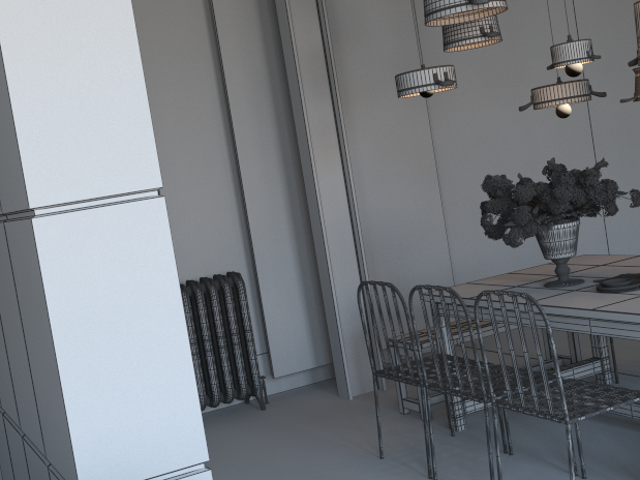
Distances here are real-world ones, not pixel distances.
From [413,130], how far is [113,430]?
4.96 m

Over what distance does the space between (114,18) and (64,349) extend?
95cm

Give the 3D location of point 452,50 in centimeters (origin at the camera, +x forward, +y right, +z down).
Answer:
(525, 75, -108)

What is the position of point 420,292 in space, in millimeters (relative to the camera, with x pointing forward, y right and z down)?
(4382, 471, 247)

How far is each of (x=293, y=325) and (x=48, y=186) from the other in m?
4.29

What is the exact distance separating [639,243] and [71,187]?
22.7 ft

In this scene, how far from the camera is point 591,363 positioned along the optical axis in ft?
18.8

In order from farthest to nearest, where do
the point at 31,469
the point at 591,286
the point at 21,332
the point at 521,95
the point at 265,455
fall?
the point at 521,95, the point at 265,455, the point at 591,286, the point at 31,469, the point at 21,332

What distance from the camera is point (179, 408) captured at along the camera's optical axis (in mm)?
2664

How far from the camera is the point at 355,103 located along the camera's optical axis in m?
6.91

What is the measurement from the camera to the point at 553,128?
26.3 feet

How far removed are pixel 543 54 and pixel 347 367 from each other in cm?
341

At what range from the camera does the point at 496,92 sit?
7737 mm

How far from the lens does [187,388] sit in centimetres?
268

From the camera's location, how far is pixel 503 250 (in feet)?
25.5

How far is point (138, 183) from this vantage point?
261cm

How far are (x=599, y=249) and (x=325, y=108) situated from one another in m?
3.26

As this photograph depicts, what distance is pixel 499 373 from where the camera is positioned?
454 centimetres

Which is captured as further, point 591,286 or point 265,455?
point 265,455

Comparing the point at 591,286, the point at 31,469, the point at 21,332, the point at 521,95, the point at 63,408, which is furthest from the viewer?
the point at 521,95

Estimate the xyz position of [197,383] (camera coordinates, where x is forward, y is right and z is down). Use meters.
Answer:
(6.16, -0.82, 0.97)

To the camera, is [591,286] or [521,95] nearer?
[591,286]

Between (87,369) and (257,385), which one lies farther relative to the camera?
(257,385)
